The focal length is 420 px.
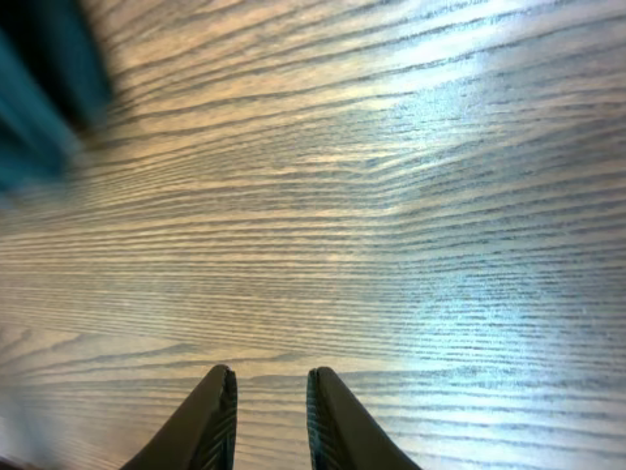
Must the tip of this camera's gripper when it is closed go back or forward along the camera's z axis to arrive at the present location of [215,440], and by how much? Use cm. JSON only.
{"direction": "back", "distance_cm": 2.1}

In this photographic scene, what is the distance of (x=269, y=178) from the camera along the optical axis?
184 mm

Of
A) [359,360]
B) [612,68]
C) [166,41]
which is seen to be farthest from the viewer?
[359,360]

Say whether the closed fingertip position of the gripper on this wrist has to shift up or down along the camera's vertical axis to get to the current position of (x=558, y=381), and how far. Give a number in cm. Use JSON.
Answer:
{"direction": "down", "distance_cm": 2.0}

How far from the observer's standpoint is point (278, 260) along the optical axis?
19.8 cm

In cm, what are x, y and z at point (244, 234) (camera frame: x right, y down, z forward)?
(-3.3, 0.0, 20.0)

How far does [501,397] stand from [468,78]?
4.90 inches

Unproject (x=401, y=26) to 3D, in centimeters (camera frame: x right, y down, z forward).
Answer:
(2.9, -6.9, 14.2)

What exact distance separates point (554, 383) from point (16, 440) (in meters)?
0.531

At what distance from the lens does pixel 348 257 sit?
183 mm

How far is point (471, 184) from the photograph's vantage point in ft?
0.500

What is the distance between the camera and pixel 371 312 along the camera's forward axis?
18.9 centimetres

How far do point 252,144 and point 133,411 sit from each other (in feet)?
0.784

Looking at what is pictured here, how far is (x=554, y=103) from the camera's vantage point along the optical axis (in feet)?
0.442

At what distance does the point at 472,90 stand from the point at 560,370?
107mm

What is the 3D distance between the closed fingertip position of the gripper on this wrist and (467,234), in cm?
9.9

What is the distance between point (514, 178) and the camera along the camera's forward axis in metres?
0.147

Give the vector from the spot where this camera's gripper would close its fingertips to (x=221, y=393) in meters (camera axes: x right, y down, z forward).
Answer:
(-0.007, -0.005, -0.017)

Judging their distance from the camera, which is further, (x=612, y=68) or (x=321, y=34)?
(x=321, y=34)

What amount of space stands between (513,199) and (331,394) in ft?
0.342

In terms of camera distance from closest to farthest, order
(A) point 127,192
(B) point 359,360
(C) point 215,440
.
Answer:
(C) point 215,440 < (B) point 359,360 < (A) point 127,192

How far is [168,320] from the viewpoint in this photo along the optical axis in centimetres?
24.8

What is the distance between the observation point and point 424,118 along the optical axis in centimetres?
15.0

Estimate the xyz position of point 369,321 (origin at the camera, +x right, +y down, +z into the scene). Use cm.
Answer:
(2.4, 3.8, 19.1)

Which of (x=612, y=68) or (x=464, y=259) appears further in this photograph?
(x=464, y=259)

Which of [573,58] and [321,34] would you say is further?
[321,34]

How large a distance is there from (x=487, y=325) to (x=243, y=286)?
111mm
